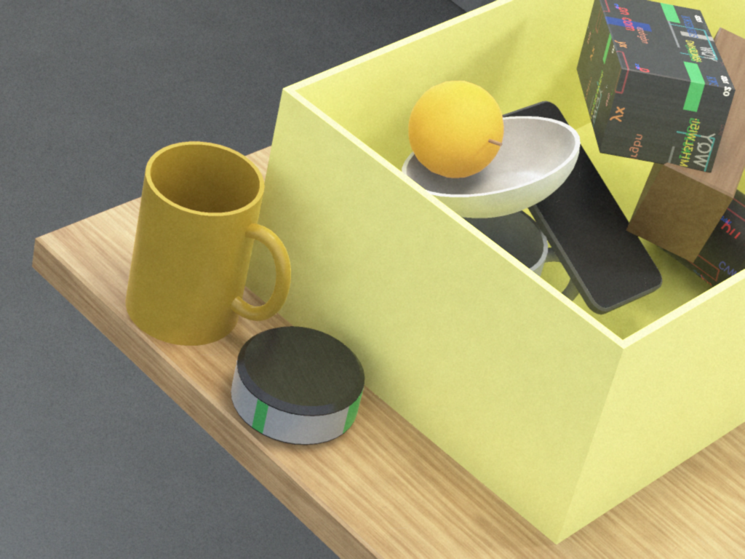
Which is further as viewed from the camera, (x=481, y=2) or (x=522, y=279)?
(x=481, y=2)

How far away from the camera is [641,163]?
5.880 feet

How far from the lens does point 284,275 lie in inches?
58.72

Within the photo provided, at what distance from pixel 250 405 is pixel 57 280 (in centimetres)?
20.2

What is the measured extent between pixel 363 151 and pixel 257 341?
148 mm

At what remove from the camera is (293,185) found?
151.4cm

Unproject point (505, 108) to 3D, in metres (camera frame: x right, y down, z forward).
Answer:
(0.100, -0.128, 1.707)

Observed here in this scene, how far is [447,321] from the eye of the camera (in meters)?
1.45

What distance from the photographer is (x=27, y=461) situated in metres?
2.43

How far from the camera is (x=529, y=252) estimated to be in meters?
1.57

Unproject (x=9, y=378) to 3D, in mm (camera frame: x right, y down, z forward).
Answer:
(-404, 110, 2523)

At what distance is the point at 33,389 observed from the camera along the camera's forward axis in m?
2.52

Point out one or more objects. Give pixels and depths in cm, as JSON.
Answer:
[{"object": "mug", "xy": [199, 247], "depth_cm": 147.9}, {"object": "phone", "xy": [592, 233], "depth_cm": 157.1}]

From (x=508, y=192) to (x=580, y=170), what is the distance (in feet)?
0.51

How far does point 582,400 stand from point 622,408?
29mm

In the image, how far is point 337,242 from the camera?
1503mm

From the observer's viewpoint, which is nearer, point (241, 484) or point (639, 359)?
point (639, 359)

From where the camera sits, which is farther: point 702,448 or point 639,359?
point 702,448
